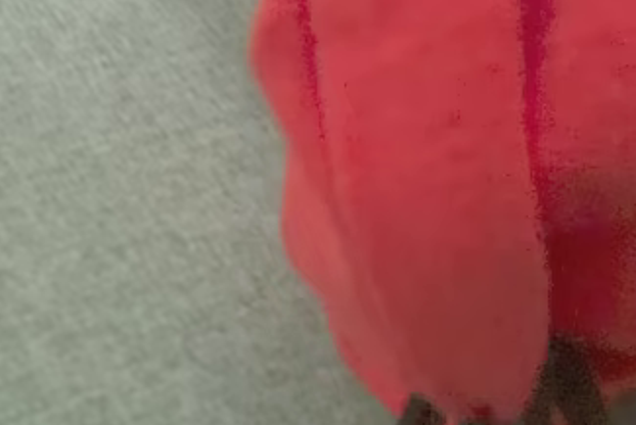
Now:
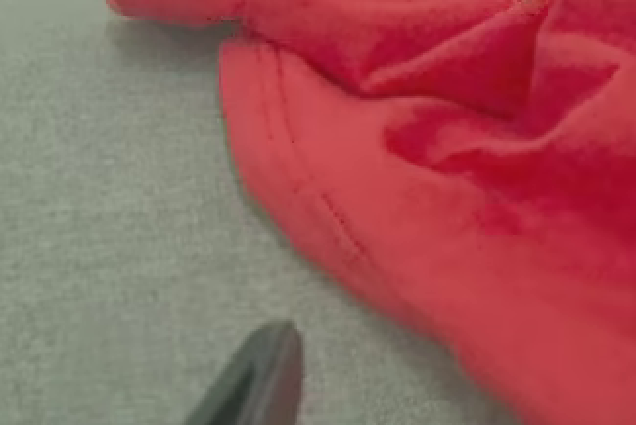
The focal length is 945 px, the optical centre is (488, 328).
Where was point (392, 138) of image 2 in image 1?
moved
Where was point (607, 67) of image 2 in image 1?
moved
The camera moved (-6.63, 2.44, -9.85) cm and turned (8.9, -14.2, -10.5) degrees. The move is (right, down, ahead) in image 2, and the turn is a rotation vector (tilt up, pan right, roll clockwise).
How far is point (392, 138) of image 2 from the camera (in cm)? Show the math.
Match in image 1: it moved, so can't triangulate
Depth by eye ≈ 23.2 cm
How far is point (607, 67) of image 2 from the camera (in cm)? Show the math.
Match in image 1: it moved, so can't triangulate
Depth by eye ≈ 22.4 cm
